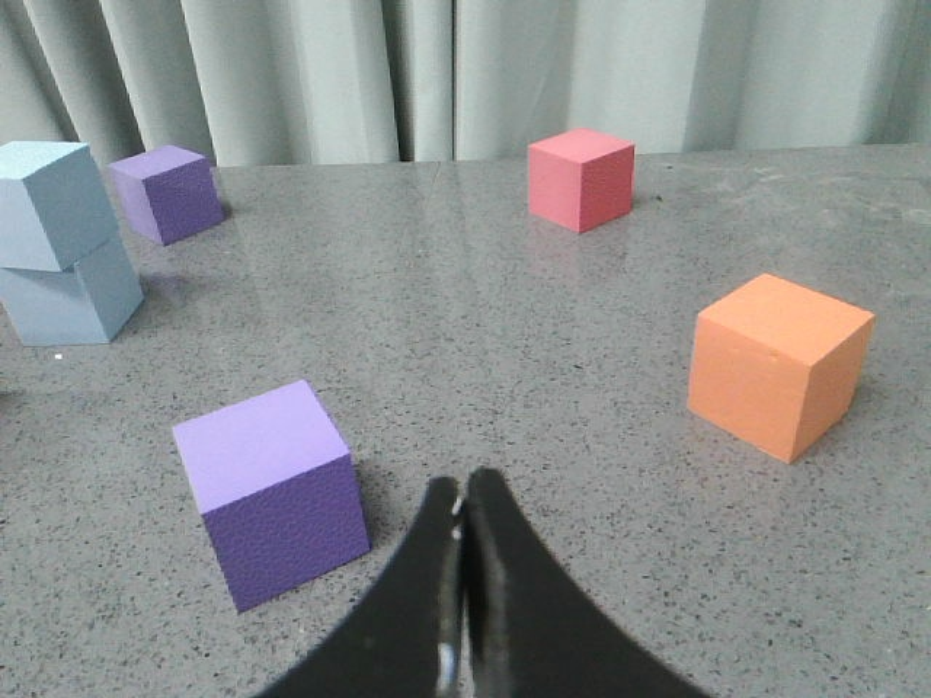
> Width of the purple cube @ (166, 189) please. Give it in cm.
7.7
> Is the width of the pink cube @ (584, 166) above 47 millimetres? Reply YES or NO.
YES
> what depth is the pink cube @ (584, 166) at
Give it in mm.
550
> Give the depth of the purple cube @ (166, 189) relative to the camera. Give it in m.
0.591
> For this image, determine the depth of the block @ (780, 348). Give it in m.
0.332
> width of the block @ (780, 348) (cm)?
8.6
